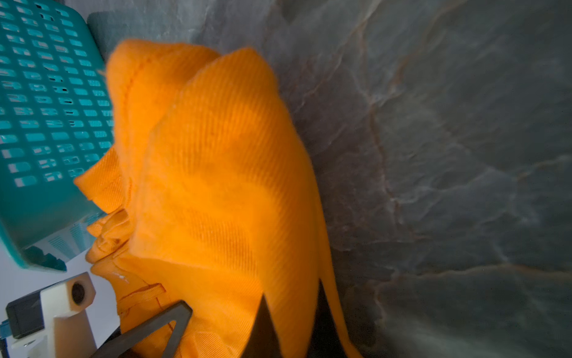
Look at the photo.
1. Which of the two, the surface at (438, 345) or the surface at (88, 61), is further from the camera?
the surface at (88, 61)
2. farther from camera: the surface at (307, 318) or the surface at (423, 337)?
The more distant is the surface at (423, 337).
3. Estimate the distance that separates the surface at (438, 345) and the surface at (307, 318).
Best guess: 2.4 in.
